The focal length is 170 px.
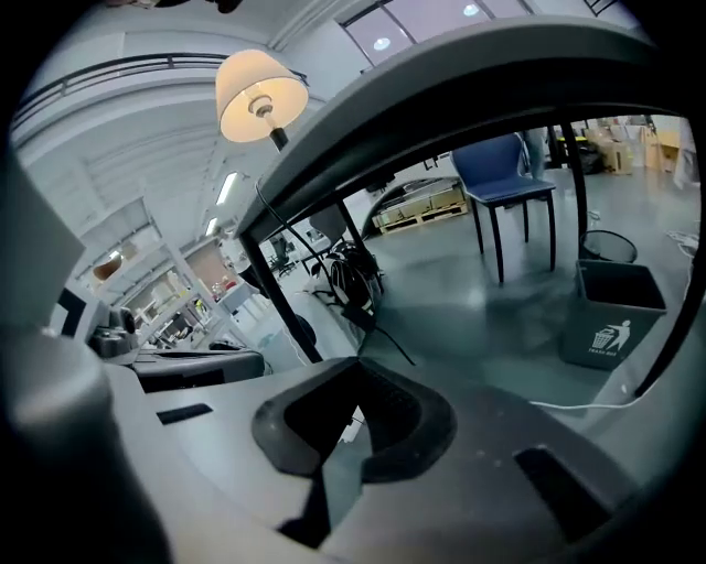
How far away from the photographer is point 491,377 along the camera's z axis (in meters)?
0.423

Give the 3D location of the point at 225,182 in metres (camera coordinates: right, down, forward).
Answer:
(-2.566, -1.826, 2.495)

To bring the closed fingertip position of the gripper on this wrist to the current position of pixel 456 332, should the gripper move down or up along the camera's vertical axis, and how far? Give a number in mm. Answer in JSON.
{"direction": "down", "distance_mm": 194}

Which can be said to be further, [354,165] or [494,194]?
[494,194]

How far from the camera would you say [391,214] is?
7.041 ft

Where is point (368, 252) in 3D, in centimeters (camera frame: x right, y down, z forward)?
(7.4, -14.2, 102.3)

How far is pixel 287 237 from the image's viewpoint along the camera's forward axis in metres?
4.807

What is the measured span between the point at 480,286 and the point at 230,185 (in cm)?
431.5

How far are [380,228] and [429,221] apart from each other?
0.707 m

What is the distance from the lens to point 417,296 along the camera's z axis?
95.6 cm

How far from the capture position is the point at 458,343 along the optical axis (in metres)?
0.597

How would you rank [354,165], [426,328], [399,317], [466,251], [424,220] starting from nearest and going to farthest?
1. [354,165]
2. [426,328]
3. [399,317]
4. [466,251]
5. [424,220]

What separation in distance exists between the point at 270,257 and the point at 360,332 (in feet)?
16.108

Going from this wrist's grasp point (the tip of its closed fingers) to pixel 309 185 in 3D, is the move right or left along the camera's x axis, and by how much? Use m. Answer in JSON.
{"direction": "left", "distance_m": 0.069}

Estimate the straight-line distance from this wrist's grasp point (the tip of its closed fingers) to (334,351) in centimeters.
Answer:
68.5

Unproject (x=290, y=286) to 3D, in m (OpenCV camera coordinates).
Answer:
(-1.365, 0.233, 3.281)

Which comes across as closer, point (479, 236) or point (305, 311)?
point (305, 311)

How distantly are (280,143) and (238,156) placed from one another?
12.273ft

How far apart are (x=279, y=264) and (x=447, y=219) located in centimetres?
463.2

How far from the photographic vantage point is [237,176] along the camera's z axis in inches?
104.06

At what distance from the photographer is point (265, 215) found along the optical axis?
13.24 inches

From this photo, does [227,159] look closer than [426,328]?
No

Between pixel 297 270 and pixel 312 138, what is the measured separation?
4500 mm

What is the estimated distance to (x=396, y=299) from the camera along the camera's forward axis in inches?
40.91

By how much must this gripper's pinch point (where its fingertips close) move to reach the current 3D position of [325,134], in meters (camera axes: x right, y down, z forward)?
(-0.027, -0.205, 0.040)

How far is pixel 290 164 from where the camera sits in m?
0.184

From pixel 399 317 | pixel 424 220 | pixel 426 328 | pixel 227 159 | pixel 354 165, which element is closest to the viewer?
pixel 354 165
